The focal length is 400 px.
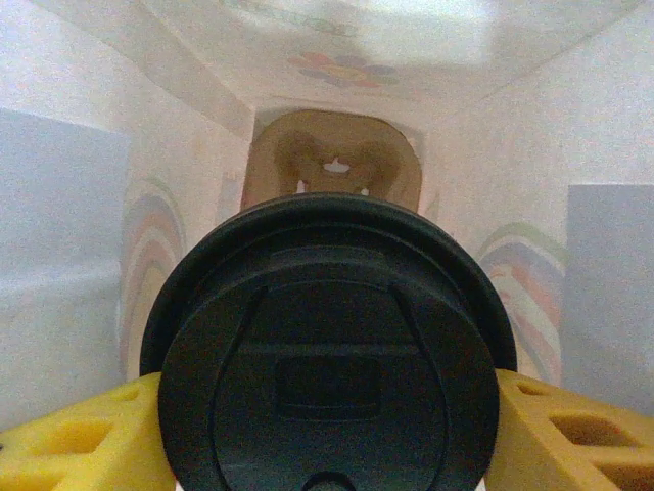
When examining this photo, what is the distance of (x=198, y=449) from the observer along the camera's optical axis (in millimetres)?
77

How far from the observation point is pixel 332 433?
78 millimetres

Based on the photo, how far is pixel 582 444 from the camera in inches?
2.81

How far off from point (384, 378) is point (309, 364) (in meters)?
0.015

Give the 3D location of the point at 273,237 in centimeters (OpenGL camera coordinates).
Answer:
(-1.0, 0.2, -8.6)

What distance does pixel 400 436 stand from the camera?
7.8cm

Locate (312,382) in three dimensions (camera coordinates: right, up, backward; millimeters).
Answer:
(-2, -26, -77)

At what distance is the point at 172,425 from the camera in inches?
2.98

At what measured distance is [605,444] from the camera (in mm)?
70

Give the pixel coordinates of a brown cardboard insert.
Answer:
[332, 164]

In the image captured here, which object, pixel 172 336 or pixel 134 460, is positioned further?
pixel 172 336

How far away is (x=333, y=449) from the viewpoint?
3.09 inches

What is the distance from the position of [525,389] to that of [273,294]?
55mm

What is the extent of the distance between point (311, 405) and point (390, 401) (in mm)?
15

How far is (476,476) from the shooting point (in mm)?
81

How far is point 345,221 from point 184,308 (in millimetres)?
41
